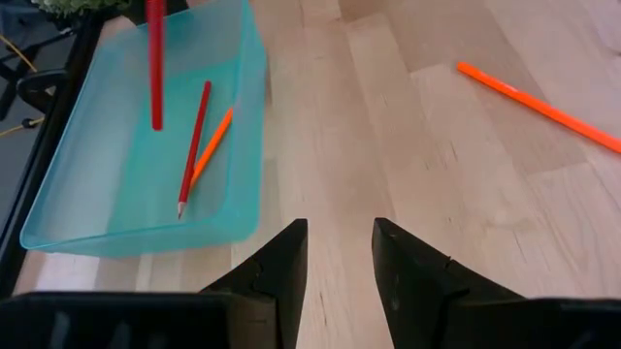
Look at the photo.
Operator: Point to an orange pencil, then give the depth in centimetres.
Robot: column 212, row 145, 31.9 centimetres
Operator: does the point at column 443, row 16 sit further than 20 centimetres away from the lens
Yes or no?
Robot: Yes.
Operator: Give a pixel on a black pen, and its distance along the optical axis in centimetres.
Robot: No black pen in this image.
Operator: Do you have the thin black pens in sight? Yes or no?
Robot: No.
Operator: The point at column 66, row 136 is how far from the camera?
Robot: ~31.9 centimetres.
